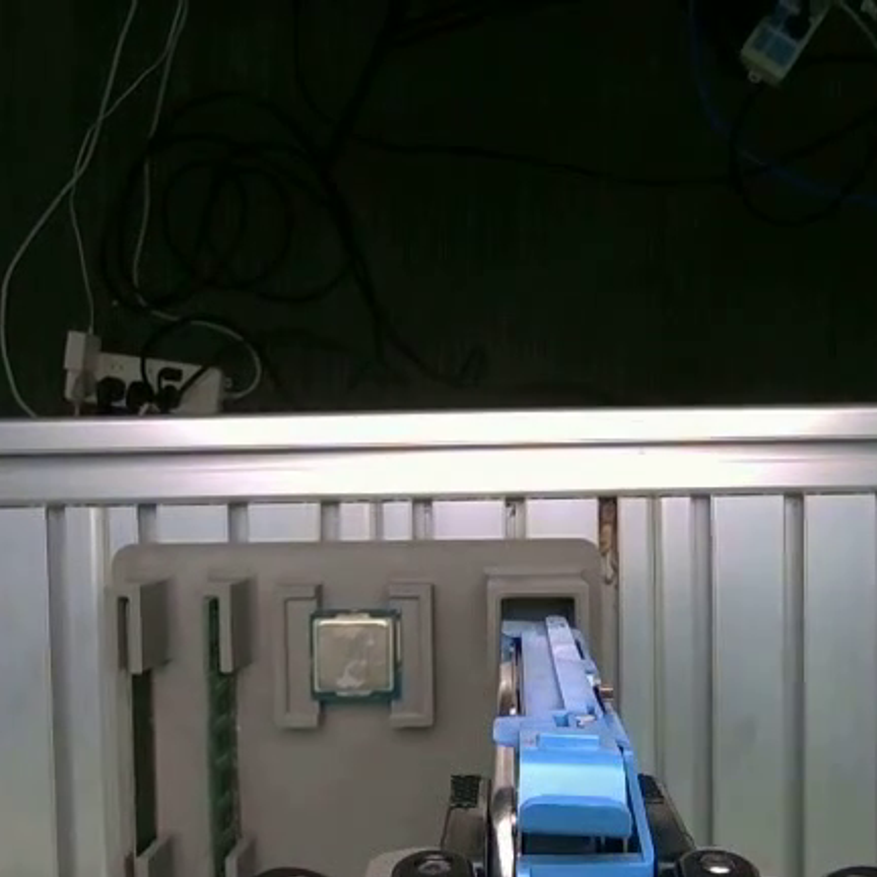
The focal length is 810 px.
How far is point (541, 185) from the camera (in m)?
1.16
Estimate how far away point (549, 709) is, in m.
0.16
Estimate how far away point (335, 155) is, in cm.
116.2
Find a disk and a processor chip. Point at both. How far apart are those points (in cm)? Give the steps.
Disk: pixel (557, 701), depth ≈ 17.0 cm
Processor chip: pixel (356, 654), depth ≈ 32.5 cm
Offset across the image ≈ 7.6 cm
Depth offset = 32.5 − 17.0 = 15.5 cm
Total distance = √(offset across the image² + depth offset²) = √(7.6² + 15.5²) = 17.3 cm
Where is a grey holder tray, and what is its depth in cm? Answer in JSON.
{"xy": [275, 579], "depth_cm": 33.5}
